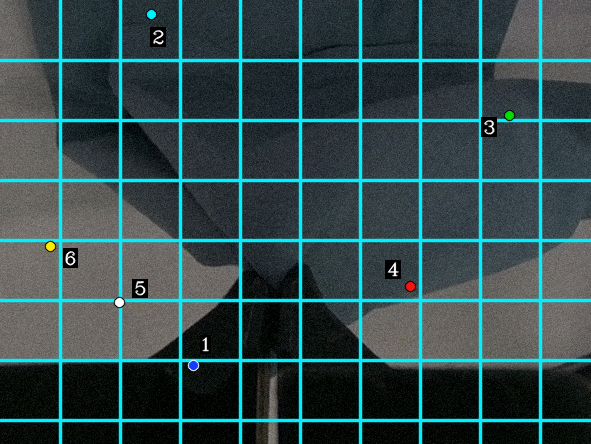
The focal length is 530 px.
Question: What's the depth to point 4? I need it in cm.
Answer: 19.4 centimeters

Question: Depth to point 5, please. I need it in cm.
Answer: 32.3 centimeters

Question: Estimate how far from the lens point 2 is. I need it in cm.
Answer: 25.0 centimeters

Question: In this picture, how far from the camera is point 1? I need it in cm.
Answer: 7.6 centimeters

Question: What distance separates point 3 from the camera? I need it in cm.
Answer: 20.9 centimeters

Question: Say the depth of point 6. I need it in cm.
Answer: 28.9 centimeters

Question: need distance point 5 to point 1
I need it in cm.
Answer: 26.5 centimeters

